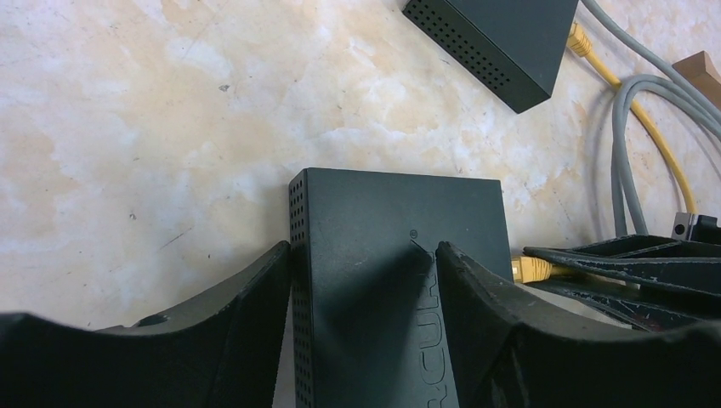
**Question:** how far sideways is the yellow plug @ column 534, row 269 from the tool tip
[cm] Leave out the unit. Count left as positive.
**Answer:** -9

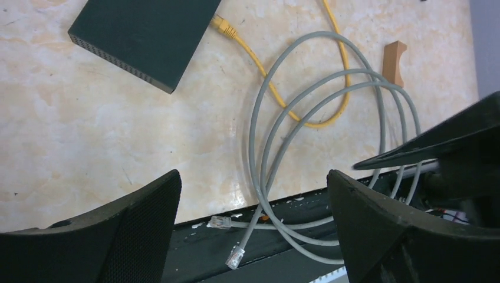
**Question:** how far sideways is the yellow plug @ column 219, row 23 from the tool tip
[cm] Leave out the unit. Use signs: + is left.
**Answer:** 4

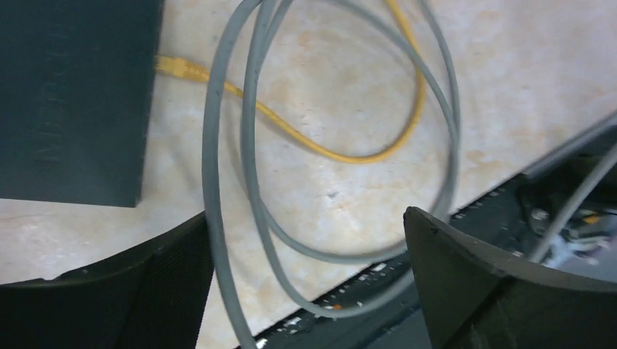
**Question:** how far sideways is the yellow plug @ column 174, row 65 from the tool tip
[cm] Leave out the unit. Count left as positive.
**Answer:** 10

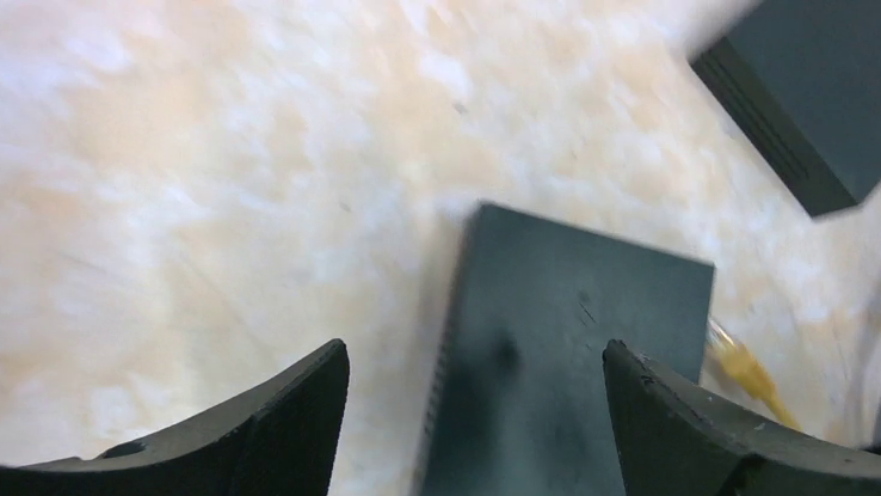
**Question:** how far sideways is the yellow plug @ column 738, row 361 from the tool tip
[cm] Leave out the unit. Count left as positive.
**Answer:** -11

